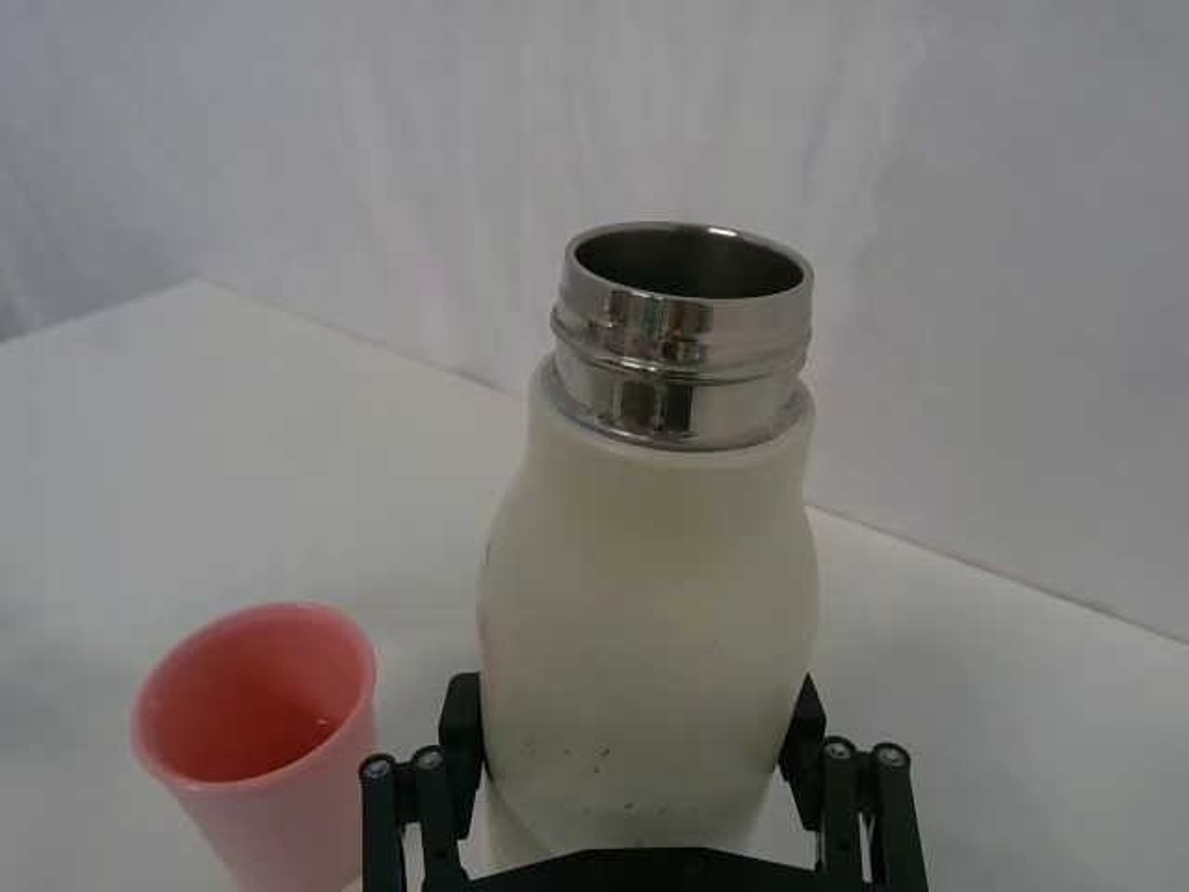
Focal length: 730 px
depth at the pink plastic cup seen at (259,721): 25.6 centimeters
